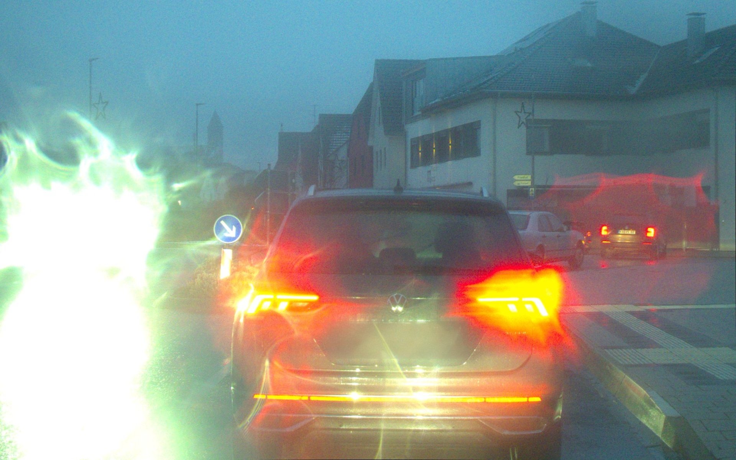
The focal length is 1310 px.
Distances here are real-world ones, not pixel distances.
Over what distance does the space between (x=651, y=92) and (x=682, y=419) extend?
2198 inches

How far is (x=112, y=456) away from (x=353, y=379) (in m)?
2.13

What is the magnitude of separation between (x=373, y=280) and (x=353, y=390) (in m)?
0.55

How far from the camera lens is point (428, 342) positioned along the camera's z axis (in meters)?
6.48

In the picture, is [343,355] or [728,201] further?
[728,201]

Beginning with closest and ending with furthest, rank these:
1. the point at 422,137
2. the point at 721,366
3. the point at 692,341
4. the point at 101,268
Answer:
the point at 721,366 → the point at 692,341 → the point at 101,268 → the point at 422,137

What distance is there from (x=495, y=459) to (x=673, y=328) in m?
8.78

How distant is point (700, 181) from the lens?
59.4 m

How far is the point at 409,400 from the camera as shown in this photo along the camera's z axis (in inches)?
253

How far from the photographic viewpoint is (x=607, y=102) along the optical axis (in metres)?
64.1

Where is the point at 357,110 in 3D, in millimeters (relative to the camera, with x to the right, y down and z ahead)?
(-41, -579, 6690)

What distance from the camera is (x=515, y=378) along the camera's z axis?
6.48 meters

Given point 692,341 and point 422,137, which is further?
point 422,137

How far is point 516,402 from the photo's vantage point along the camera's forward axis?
647cm

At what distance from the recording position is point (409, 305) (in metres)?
6.49

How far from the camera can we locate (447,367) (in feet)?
21.2

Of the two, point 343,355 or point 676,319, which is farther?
point 676,319

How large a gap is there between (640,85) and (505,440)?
197ft

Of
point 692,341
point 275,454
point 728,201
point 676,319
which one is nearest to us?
point 275,454

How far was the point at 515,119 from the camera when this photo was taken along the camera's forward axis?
207 feet

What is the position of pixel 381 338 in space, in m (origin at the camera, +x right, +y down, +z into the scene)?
(0.08, 0.56, 6.50)

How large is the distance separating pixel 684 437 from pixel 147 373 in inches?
206

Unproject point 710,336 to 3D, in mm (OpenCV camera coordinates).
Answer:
(3649, 1164, 13874)
